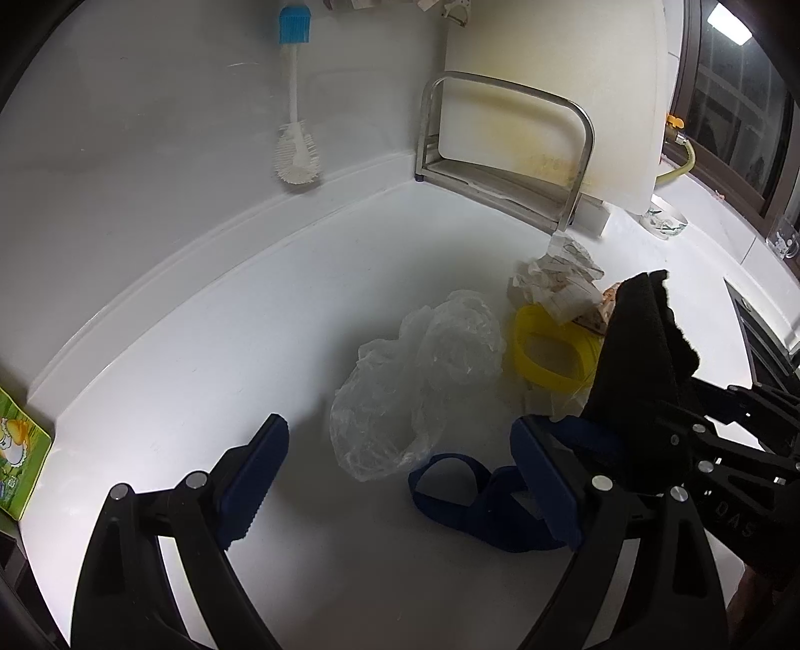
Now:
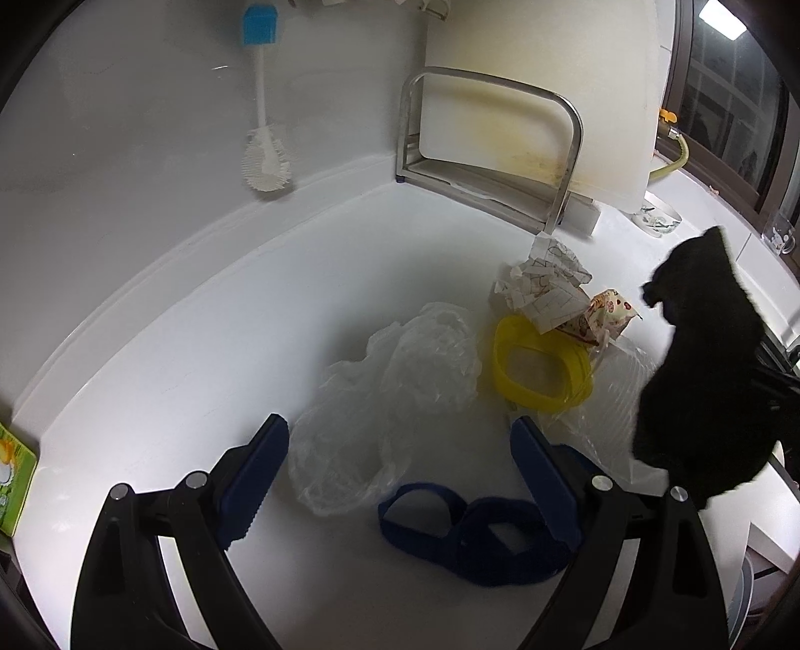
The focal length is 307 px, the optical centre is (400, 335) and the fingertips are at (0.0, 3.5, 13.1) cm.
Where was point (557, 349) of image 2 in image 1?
[571, 339]
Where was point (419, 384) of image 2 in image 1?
[452, 358]
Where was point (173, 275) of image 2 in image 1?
[201, 262]
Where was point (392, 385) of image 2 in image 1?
[426, 360]
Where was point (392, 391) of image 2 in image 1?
[427, 365]
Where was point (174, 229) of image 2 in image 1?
[204, 216]
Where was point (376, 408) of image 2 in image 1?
[410, 381]
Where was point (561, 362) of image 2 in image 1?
[575, 351]
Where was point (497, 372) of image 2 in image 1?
[518, 354]
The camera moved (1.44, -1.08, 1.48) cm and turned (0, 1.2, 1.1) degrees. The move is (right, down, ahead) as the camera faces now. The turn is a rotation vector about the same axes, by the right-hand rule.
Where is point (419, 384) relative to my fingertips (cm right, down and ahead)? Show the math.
Match in image 1: (452, 358)
Lens distortion: small
With the camera's turn undone = (452, 358) rotated by (0, -1.2, -1.1) degrees = (446, 357)
Parallax in x = 446 - 419 = 27 px
Pixels from centre = 446 - 400 = 46 px
Depth = (focal length × move right - pixels from centre × move ahead) / parallax = (307 × 1.44 - 46 × 1.48) / 27 = (442.08 - 68.08) / 27 = 374 / 27 = 13.9 cm
Right of the camera = (x - centre x) × depth / focal length = (419 - 400) × 13.9 / 307 = 0.9 cm
Down from the camera = (y - centre y) × depth / focal length = (384 - 335) × 13.9 / 307 = 2.2 cm
From the fingertips = (right, down, depth) - fingertips = (0.9, 2.2, 13.9) - (0.0, 3.5, 13.1) = (0.9, -1.3, 0.8) cm
Between the fingers? maybe
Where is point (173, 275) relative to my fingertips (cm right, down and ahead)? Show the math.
Match in image 1: (201, 262)
Lens distortion: too large to triangulate
Estimated depth ≈ 20.5 cm
Right of the camera ≈ -19.3 cm
Down from the camera ≈ -5.1 cm
From the fingertips = (right, down, depth) - fingertips = (-19.3, -5.1, 20.5) - (0.0, 3.5, 13.1) = (-19.3, -8.6, 7.4) cm
Between the fingers? no
